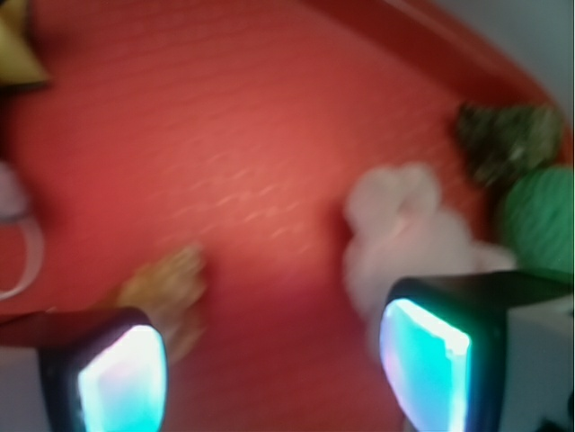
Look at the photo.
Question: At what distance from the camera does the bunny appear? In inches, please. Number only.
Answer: 3.2

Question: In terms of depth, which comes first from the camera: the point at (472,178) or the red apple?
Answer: not in the image

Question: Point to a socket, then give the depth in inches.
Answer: no socket in view

